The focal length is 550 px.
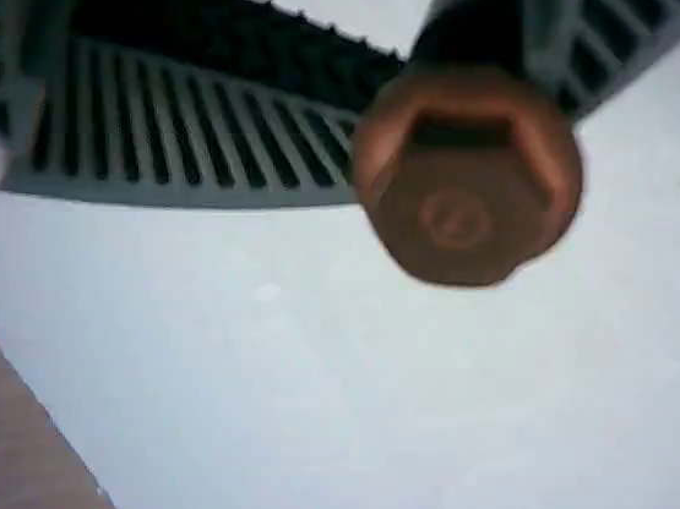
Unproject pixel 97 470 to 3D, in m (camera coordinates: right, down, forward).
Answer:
(-0.086, 0.077, 0.198)

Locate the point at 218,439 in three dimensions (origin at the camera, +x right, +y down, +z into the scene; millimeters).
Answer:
(-47, 72, 214)

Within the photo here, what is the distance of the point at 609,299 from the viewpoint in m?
0.286

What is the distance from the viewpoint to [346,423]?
9.03 inches

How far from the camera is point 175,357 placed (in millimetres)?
227

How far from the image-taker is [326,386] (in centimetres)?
23.6

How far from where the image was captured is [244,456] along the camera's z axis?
212 millimetres

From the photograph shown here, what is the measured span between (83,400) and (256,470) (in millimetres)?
70

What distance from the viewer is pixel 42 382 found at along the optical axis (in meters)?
0.208

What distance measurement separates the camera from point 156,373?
0.222 m

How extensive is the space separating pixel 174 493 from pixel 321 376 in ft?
0.236

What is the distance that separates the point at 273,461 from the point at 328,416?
0.094 feet

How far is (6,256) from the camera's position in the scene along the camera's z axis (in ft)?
0.746

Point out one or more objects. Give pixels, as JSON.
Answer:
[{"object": "copper bolt", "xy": [462, 191]}, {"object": "dark sleeve", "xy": [477, 12]}]
